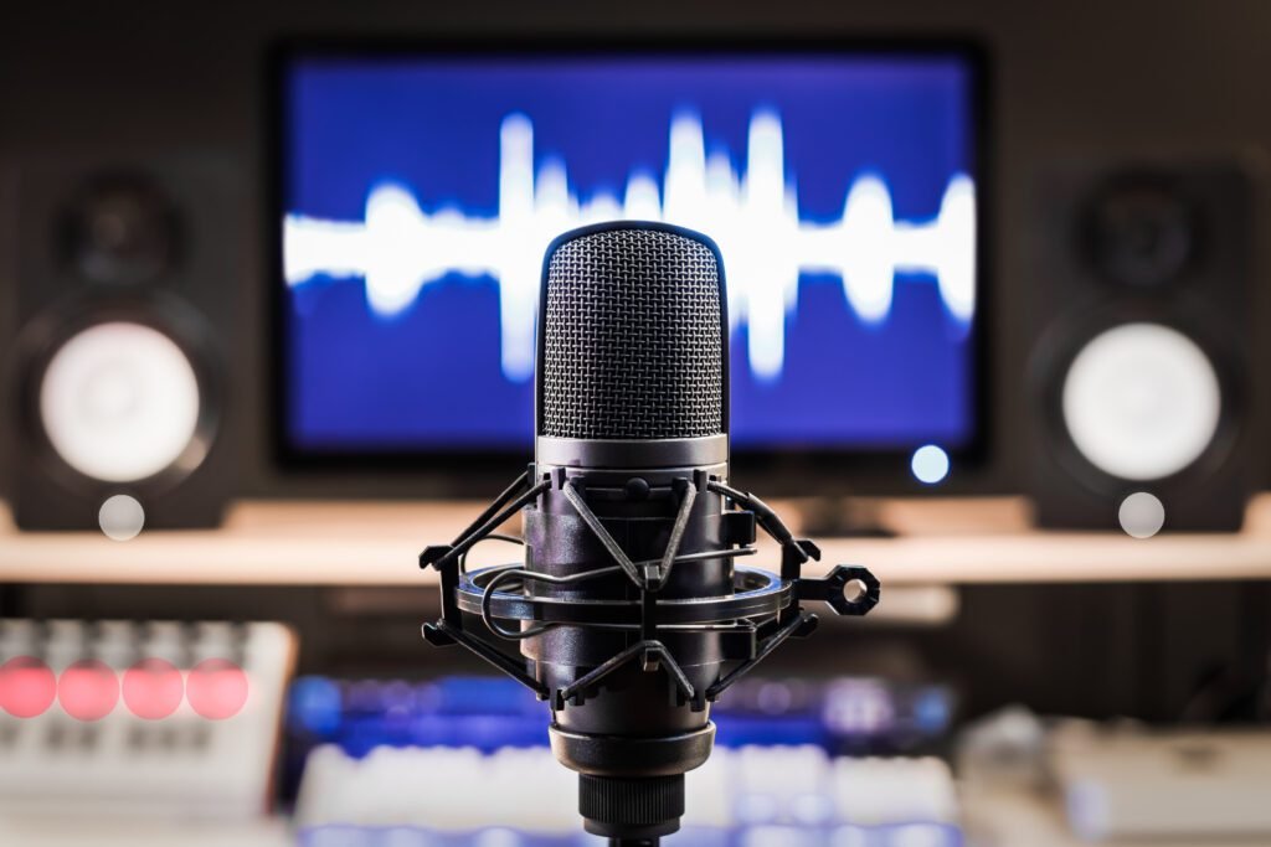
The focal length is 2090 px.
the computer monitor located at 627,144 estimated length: 59 cm
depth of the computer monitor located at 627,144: 176 cm
